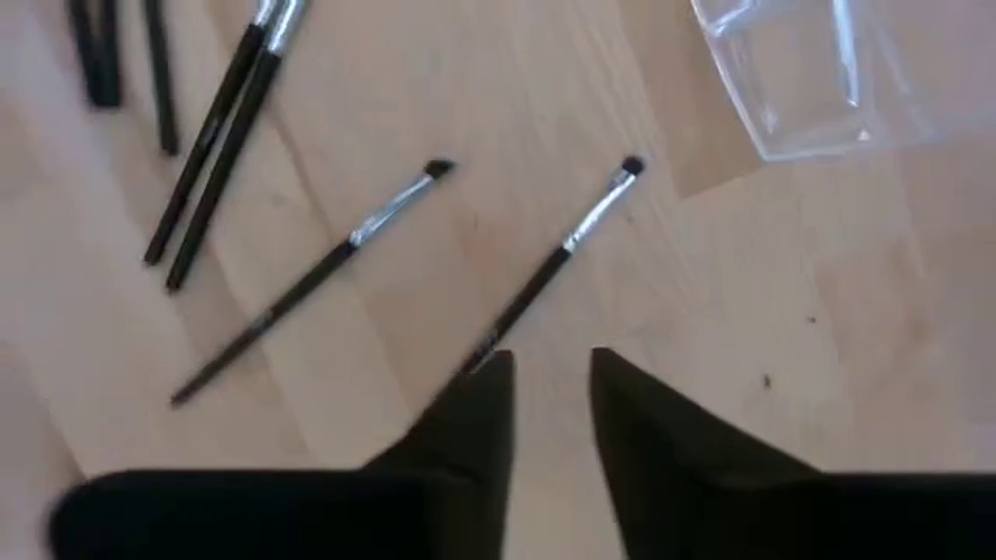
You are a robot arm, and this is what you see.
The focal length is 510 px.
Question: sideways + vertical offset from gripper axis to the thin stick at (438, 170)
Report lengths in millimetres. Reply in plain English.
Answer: The sideways and vertical offset from the gripper's axis to the thin stick at (438, 170) is 35 millimetres left and 27 millimetres up.

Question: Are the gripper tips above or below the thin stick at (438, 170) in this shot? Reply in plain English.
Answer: The gripper tips appear below the thin stick at (438, 170) in the shot.

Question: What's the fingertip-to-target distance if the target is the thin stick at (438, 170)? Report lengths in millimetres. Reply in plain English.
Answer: Distance from the claw tips to the thin stick at (438, 170) is estimated at 115 millimetres.

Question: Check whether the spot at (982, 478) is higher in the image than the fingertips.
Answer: No.

